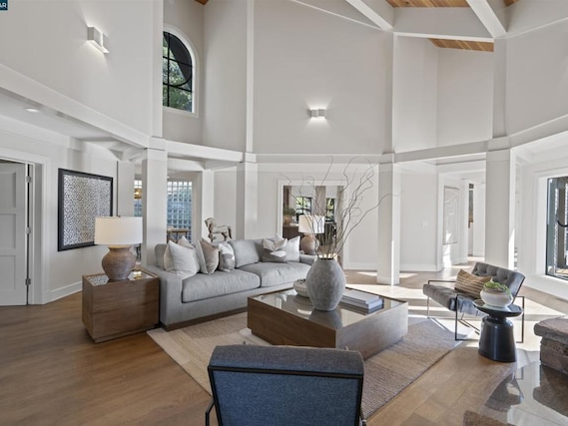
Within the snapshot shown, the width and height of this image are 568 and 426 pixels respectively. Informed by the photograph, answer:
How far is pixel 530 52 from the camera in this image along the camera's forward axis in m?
4.31

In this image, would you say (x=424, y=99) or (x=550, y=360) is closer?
(x=550, y=360)

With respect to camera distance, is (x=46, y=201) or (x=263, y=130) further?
(x=263, y=130)

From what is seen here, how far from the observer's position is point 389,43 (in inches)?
231

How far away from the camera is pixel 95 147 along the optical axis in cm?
525

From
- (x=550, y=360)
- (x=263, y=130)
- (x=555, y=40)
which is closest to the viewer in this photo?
(x=550, y=360)

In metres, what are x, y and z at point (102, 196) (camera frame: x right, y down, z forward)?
(-3.15, -0.29, 5.49)

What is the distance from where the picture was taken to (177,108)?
7.01 metres

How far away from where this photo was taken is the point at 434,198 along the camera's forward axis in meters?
7.08

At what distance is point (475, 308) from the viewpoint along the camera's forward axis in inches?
133

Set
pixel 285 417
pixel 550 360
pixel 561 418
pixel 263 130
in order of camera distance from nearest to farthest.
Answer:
1. pixel 285 417
2. pixel 561 418
3. pixel 550 360
4. pixel 263 130

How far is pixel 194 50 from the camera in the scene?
23.6 feet

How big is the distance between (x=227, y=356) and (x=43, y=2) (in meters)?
3.80

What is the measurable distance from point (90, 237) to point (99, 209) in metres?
0.51

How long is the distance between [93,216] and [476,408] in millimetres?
5665

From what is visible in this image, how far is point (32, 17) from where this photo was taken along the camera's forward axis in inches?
117

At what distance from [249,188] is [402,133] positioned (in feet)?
10.5

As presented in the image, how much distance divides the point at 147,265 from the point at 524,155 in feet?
20.8

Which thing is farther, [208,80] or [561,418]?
[208,80]

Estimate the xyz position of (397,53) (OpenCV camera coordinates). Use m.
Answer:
(2.14, -3.00, 5.91)

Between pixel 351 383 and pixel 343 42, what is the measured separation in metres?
6.44

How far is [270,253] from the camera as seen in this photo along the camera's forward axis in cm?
511

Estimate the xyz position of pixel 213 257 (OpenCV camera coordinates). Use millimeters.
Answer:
(-926, 587, 4134)
